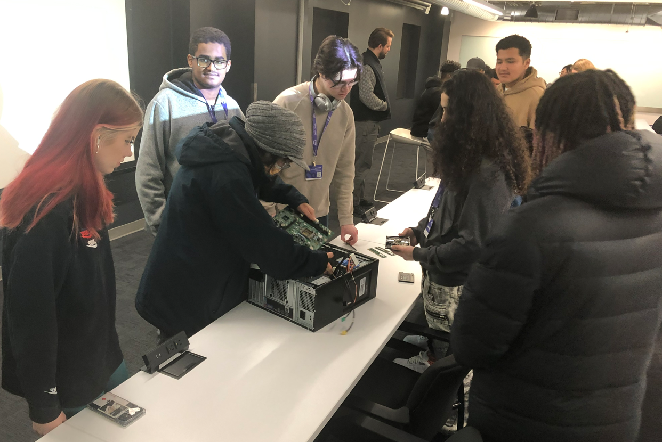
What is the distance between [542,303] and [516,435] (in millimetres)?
325

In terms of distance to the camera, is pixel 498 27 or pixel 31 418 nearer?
pixel 31 418

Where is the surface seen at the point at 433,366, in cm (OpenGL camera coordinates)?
(30, -42, -134)

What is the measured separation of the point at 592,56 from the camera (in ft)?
29.8

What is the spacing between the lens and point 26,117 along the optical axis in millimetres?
2928

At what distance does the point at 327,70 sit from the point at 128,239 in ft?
8.37

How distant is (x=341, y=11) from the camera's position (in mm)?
6473

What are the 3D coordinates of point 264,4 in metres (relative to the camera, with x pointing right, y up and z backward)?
(-0.63, 2.03, -4.35)

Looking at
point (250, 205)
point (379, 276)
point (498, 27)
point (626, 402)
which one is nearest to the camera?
point (626, 402)

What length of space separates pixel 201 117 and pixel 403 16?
7198 millimetres

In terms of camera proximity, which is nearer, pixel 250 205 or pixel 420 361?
pixel 250 205

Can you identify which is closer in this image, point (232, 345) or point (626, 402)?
point (626, 402)

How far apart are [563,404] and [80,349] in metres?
1.19

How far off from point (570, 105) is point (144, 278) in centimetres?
135

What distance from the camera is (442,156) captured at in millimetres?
1633

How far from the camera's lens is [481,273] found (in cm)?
104

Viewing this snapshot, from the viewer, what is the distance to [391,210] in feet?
9.72

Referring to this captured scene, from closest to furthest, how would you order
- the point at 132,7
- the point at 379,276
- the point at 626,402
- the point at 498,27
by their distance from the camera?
1. the point at 626,402
2. the point at 379,276
3. the point at 132,7
4. the point at 498,27

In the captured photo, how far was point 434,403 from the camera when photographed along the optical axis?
4.46 feet

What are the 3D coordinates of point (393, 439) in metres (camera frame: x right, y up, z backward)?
(0.17, -0.61, -1.30)

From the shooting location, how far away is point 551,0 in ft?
24.2

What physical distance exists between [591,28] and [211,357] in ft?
33.2

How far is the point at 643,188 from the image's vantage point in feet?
2.99
